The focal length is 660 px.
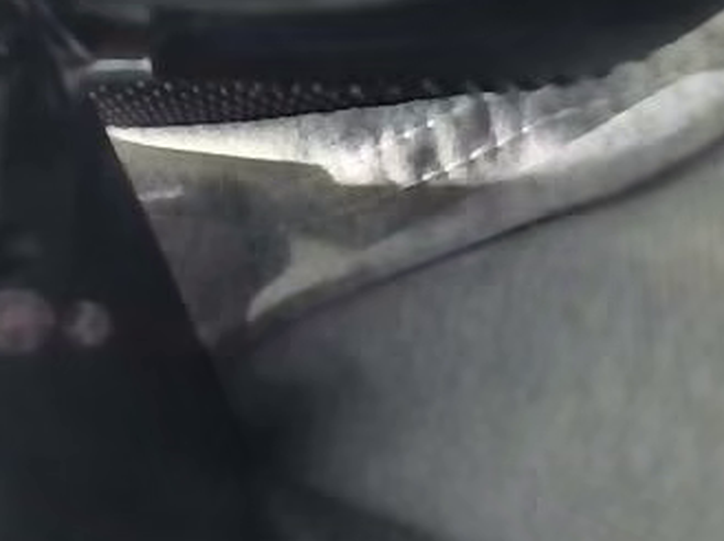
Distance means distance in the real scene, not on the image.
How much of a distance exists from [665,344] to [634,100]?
0.035m

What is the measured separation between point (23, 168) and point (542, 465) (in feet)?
0.192

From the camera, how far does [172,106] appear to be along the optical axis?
66 mm

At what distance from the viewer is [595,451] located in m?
0.073

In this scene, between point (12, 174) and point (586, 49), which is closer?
point (12, 174)

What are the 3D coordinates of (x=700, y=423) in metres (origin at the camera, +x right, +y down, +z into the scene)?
(0.034, 0.016, 0.073)

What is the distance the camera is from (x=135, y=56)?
51 millimetres

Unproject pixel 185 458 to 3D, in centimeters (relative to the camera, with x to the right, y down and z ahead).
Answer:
(-1.7, 1.8, 6.1)

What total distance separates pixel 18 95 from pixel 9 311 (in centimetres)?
1.6

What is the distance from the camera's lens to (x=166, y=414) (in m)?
0.058

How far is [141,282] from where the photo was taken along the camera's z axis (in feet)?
0.179

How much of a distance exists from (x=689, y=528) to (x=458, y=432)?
23mm

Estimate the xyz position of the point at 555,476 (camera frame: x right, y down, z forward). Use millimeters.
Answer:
(20, 22, 72)

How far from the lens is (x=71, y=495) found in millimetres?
55

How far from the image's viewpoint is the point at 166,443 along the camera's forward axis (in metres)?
0.059

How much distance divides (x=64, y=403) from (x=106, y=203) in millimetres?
17

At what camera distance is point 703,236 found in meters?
0.089

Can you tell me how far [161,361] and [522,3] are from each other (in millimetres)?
42

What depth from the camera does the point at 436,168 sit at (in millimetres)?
99
